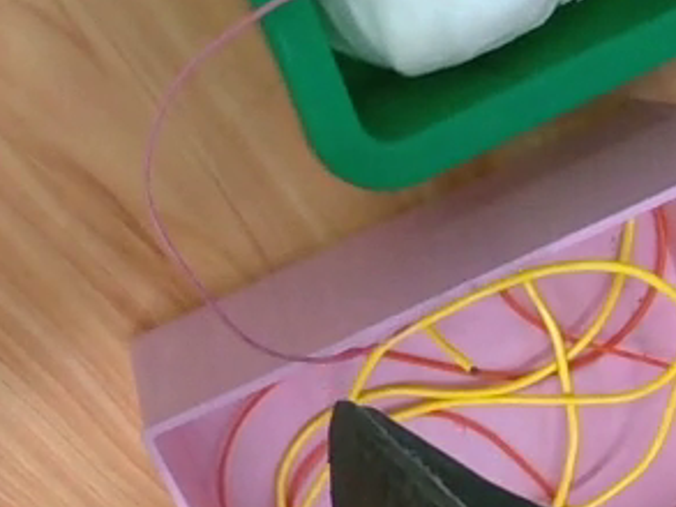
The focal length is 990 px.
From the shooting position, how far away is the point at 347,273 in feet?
0.910

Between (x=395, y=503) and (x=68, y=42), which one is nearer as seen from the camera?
(x=395, y=503)

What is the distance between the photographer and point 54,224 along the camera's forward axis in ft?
0.926

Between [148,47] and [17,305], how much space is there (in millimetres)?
85

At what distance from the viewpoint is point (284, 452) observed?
1.030ft

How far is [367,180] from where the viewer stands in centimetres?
23.9

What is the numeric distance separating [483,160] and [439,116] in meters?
0.071

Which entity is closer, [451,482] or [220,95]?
[451,482]

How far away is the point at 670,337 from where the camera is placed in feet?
1.103

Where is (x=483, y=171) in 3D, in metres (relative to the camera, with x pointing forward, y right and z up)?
(0.310, 0.040, 0.024)

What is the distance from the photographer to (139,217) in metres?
0.289

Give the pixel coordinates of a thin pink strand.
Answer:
(151, 199)

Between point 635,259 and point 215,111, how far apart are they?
136mm

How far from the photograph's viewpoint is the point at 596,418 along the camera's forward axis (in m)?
0.339

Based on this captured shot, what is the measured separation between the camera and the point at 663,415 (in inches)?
13.57

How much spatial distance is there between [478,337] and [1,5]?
0.568 ft

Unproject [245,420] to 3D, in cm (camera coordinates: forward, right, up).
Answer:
(30.7, -2.9, -5.2)

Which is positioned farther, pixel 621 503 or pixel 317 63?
pixel 621 503
